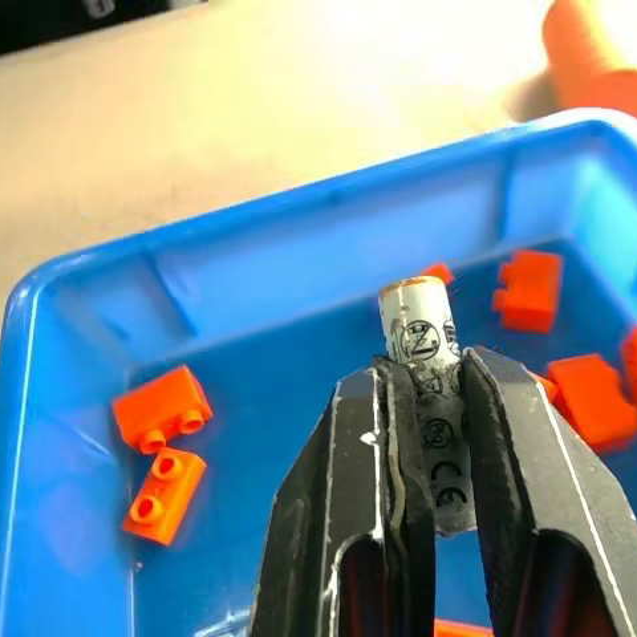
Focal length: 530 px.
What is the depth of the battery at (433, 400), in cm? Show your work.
Real size ≈ 4.8 cm
Endpoints: (408, 280), (461, 530)
Size in the image = sqrt((461 - 408)^2 + (530 - 280)^2) = 256 px
Distance from the camera = focal length * real size / size in the image = 530 * 4.8 / 256 = 9.9 cm
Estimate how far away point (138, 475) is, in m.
0.189
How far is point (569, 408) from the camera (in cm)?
17.5
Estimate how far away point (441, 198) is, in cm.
20.4
